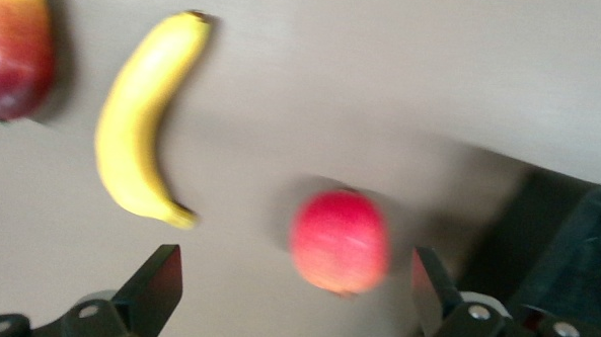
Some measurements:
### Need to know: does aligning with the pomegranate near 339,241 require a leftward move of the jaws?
Nope

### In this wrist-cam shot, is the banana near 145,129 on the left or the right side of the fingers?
Left

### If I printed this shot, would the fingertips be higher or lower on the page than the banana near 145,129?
Lower

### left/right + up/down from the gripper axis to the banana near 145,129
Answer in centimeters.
Left 14 centimeters, up 4 centimeters

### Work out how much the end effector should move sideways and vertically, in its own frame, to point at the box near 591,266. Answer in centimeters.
Right 24 centimeters, down 8 centimeters

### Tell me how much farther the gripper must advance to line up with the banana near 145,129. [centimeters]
Roughly 17 centimeters

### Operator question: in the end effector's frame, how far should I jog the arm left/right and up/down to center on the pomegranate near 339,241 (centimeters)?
Right 2 centimeters, down 4 centimeters

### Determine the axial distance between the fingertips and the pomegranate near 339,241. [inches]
Roughly 5 inches

